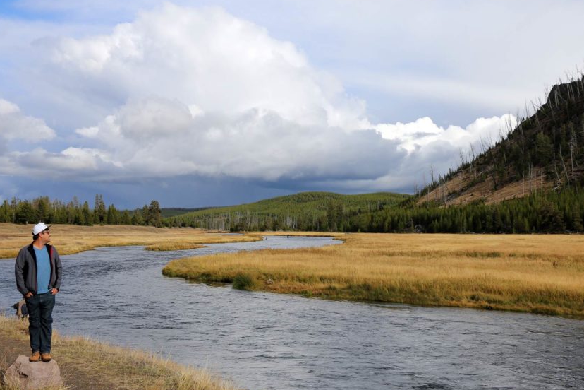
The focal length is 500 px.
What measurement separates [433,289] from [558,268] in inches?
561

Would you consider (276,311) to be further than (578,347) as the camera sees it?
Yes

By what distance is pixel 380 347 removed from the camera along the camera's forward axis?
925 inches

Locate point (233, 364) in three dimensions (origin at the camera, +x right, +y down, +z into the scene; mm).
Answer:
(-2397, 6969, 20608)

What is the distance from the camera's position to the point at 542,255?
172 ft

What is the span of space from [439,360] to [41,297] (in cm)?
1576

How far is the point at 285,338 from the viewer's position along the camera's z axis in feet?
82.7

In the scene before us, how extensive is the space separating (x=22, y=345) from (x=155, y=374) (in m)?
6.62

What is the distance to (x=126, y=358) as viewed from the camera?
57.0 feet

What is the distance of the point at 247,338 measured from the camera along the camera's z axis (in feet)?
83.3

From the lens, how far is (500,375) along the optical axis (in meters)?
19.1

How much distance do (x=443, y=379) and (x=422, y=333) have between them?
7.44 metres

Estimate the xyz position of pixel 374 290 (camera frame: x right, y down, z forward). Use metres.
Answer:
(6.37, 7.37, 38.55)

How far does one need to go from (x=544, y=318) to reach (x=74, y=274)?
149 feet

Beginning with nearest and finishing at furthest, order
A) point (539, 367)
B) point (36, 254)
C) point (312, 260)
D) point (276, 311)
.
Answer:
1. point (36, 254)
2. point (539, 367)
3. point (276, 311)
4. point (312, 260)

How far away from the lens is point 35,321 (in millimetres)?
12736

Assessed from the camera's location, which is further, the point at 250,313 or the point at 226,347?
the point at 250,313

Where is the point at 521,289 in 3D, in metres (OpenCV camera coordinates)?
(16.02, 6.59, 35.03)

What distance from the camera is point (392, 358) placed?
21.6m

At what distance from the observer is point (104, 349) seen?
18720 mm

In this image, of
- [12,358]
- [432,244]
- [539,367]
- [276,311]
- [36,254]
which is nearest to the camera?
[36,254]

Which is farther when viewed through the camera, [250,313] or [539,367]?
[250,313]

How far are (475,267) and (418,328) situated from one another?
21.4 metres
